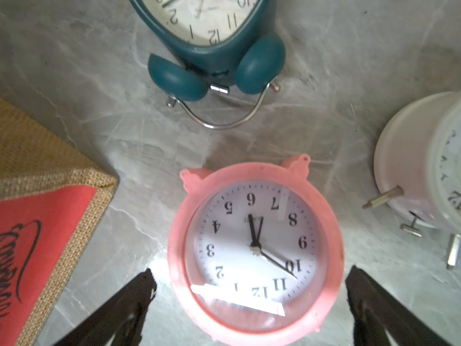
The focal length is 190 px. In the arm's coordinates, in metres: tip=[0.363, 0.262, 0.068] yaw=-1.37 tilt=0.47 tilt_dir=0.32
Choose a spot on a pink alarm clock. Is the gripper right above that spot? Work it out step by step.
Pink alarm clock: at (255, 248)
Where the gripper would land: (248, 261)
Offset right in the picture ≈ 0.005 m
Offset up in the picture ≈ 0.007 m
Picture right, in the arm's axes = (cos(yaw), sin(yaw)) = (cos(-1.37), sin(-1.37)) = (0.199, -0.980)
Picture up, in the arm's axes = (-sin(yaw), cos(yaw)) = (0.980, 0.199)
Move = offset right · picture right + offset up · picture up = 0.005 · (0.199, -0.980) + 0.007 · (0.980, 0.199) = (0.008, -0.004) m
Goal = tip + move = (0.363, 0.262) + (0.008, -0.004) = (0.371, 0.258) m
Distance to move = √(0.008² + (-0.004)²) = 0.009 m
Lined up (within 0.02 m)? 0.009 < 0.02, so yes
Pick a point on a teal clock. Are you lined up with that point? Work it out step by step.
Teal clock: at (218, 45)
Where the gripper would land: (248, 261)
Offset right in the picture ≈ -0.015 m
Offset up in the picture ≈ 0.111 m
Picture right, in the arm's axes = (cos(yaw), sin(yaw)) = (cos(-1.37), sin(-1.37)) = (0.199, -0.980)
Picture up, in the arm's axes = (-sin(yaw), cos(yaw)) = (0.980, 0.199)
Move = offset right · picture right + offset up · picture up = -0.015 · (0.199, -0.980) + 0.111 · (0.980, 0.199) = (0.106, 0.037) m
Goal = tip + move = (0.363, 0.262) + (0.106, 0.037) = (0.469, 0.299) m
Distance to move = √(0.106² + 0.037²) = 0.112 m
Lined up (within 0.02 m)? 0.112 ≥ 0.02, so no
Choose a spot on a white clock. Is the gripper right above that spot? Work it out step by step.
White clock: at (449, 161)
Where the gripper would land: (248, 261)
Offset right in the picture ≈ 0.114 m
Offset up in the picture ≈ 0.057 m
Picture right, in the arm's axes = (cos(yaw), sin(yaw)) = (cos(-1.37), sin(-1.37)) = (0.199, -0.980)
Picture up, in the arm's axes = (-sin(yaw), cos(yaw)) = (0.980, 0.199)
Move = offset right · picture right + offset up · picture up = 0.114 · (0.199, -0.980) + 0.057 · (0.980, 0.199) = (0.079, -0.100) m
Goal = tip + move = (0.363, 0.262) + (0.079, -0.100) = (0.442, 0.162) m
Distance to move = √(0.079² + (-0.100)²) = 0.127 m
Lined up (within 0.02 m)? 0.127 ≥ 0.02, so no
